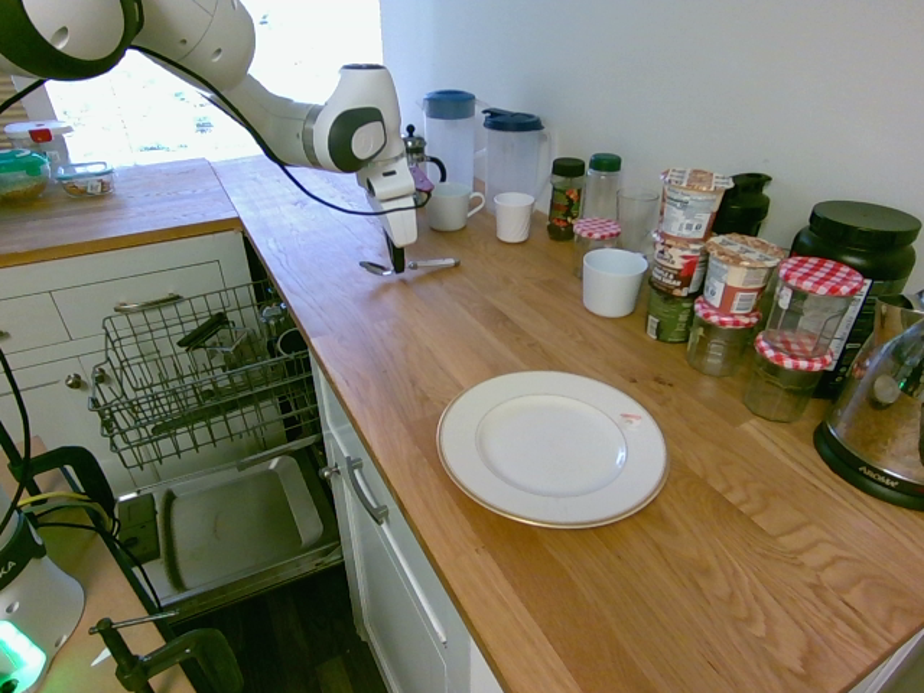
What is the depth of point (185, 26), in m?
0.521
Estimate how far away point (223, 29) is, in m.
0.549
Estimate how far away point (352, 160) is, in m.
0.767
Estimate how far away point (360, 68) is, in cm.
77.3
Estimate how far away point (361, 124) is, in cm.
75.2
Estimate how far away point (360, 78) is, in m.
0.771
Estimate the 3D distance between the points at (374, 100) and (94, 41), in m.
0.421
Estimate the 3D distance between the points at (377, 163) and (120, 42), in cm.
44.0
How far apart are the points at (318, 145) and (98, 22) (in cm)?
35.2
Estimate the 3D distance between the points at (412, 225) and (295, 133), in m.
0.211
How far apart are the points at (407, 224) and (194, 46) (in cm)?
38.1
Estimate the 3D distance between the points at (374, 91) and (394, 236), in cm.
20.6
